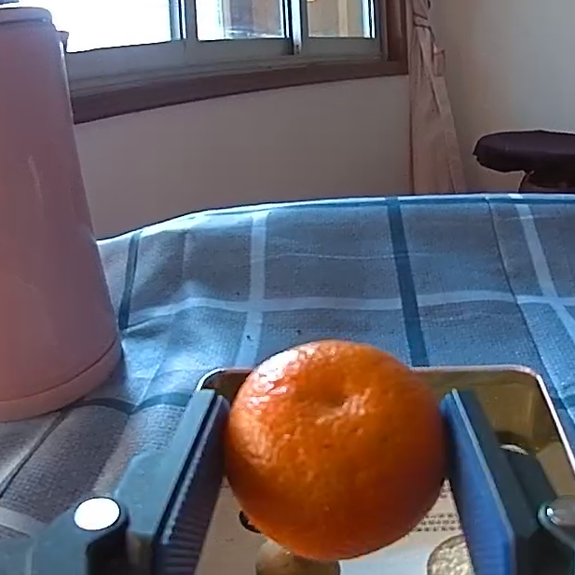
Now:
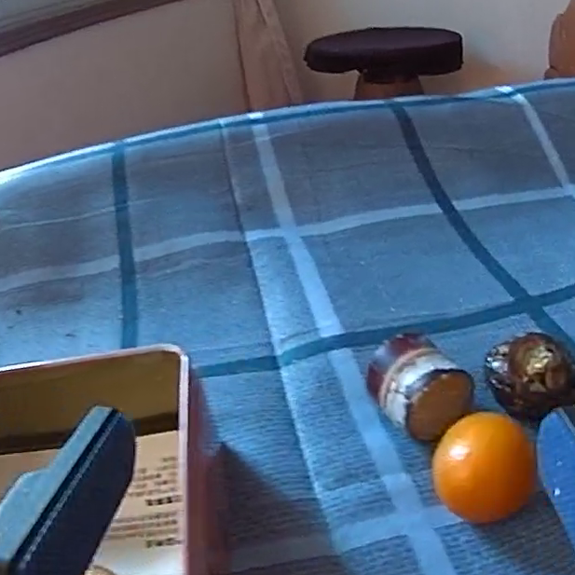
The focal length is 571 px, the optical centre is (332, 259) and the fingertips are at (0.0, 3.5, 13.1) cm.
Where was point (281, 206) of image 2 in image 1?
[544, 278]
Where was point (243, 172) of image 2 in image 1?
[509, 244]
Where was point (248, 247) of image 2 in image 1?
[520, 308]
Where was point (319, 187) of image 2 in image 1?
[574, 266]
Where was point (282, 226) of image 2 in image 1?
[546, 295]
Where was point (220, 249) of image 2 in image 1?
[496, 306]
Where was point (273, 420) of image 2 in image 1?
[573, 446]
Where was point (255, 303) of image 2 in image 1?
[534, 355]
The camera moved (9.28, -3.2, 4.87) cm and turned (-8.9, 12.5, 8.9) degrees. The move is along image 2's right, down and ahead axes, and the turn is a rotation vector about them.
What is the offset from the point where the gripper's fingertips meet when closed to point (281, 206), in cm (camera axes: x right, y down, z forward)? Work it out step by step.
Same point in image 1: (544, 278)
Lens distortion: too large to triangulate
Estimated depth ≈ 36.4 cm
Right of the camera = (x - centre x) · depth / focal length = (281 - 332) · 36.4 / 571 = -3.3 cm
Down from the camera = (y - centre y) · depth / focal length = (206 - 259) · 36.4 / 571 = -3.4 cm
From the fingertips = (right, down, depth) - fingertips = (-3.3, -3.4, 36.4) - (0.0, 3.5, 13.1) = (-3.3, -6.9, 23.3) cm
Between the fingers? no
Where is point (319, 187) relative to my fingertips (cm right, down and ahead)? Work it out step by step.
Same point in image 1: (574, 266)
Lens distortion: too large to triangulate
Estimated depth ≈ 37.1 cm
Right of the camera = (x - centre x) · depth / focal length = (319 - 332) · 37.1 / 571 = -0.8 cm
Down from the camera = (y - centre y) · depth / focal length = (187 - 259) · 37.1 / 571 = -4.7 cm
From the fingertips = (right, down, depth) - fingertips = (-0.8, -4.7, 37.1) - (0.0, 3.5, 13.1) = (-0.8, -8.2, 24.0) cm
Between the fingers? no
